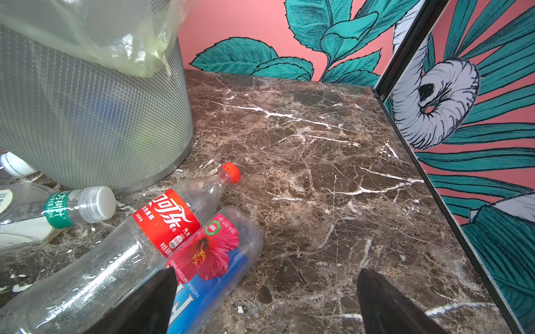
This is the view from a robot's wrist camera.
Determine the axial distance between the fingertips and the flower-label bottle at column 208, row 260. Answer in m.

~0.059m.

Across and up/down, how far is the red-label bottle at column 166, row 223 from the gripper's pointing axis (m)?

Left by 0.100m, then down by 0.044m.

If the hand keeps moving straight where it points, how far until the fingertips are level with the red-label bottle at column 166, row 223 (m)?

~0.092m.

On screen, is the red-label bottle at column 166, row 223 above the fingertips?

Yes.

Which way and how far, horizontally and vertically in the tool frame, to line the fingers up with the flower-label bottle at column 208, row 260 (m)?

Left by 0.050m, then down by 0.058m.

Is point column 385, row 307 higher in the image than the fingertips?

No.

